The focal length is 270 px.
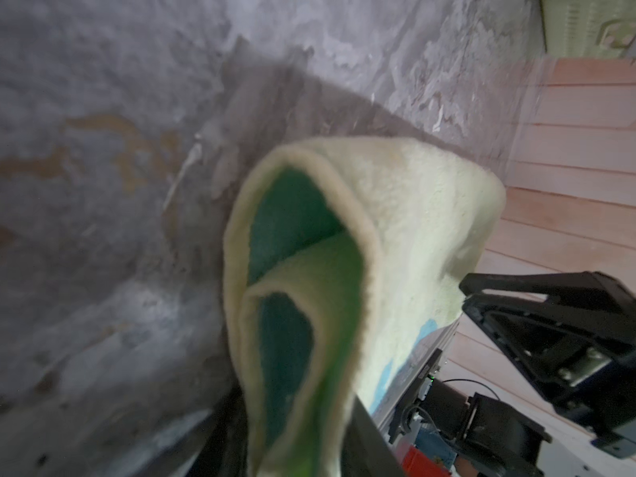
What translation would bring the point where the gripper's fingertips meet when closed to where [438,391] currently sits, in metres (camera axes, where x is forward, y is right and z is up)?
(0.339, 0.195, -0.171)

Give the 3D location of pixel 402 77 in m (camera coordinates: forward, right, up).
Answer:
(0.113, 0.034, 0.061)

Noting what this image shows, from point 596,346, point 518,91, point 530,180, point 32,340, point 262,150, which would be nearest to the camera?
point 32,340

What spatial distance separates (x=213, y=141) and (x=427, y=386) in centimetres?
48.5

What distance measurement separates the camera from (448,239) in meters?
0.177

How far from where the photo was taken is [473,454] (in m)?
0.381

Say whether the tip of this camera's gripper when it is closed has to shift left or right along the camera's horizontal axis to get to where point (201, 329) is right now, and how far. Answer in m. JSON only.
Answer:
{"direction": "left", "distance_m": 0.022}

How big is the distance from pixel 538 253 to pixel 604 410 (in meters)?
0.536

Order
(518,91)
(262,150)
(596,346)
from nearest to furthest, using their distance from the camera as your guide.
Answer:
(262,150), (596,346), (518,91)

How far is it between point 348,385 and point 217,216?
0.055 m

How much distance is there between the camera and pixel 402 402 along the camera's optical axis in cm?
39.9

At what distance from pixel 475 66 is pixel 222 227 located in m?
0.192

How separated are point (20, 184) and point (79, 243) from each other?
0.037ft

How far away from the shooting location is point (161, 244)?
2.13 inches

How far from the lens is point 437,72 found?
0.138 meters

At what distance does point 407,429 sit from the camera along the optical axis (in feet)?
1.435

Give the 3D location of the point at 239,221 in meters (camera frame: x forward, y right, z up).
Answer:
(0.066, -0.020, 0.004)

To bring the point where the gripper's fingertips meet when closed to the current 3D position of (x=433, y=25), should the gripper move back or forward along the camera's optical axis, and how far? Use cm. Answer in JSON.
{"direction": "forward", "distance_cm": 2.8}

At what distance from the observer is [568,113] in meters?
0.573

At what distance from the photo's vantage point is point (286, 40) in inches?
2.54

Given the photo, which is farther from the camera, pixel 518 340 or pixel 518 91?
pixel 518 91

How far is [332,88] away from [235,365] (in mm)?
84

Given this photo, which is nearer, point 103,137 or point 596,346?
point 103,137

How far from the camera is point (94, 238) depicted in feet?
0.145

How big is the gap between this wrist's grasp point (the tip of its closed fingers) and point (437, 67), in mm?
152

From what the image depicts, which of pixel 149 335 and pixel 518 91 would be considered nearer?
pixel 149 335

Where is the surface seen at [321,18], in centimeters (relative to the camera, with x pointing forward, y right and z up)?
(7.1, 0.1, 5.3)
